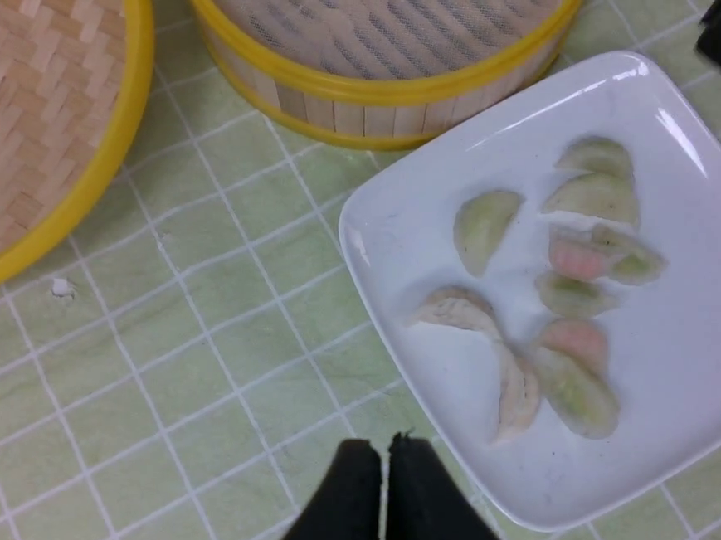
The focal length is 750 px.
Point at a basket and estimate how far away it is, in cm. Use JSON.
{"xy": [312, 51], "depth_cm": 46.6}
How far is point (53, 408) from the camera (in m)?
0.442
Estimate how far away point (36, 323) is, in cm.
45.4
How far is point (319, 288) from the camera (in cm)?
46.0
